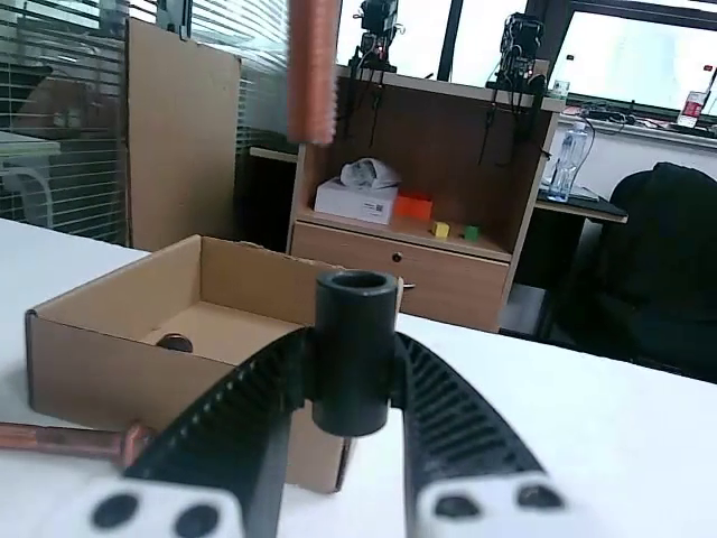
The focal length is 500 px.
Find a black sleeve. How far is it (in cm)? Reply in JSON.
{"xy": [355, 349], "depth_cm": 11.6}
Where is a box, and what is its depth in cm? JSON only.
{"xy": [168, 303], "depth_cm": 33.6}
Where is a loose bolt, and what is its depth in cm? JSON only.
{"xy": [67, 441], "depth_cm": 20.9}
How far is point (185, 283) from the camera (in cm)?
35.1
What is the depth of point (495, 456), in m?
0.09
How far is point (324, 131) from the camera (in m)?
0.10
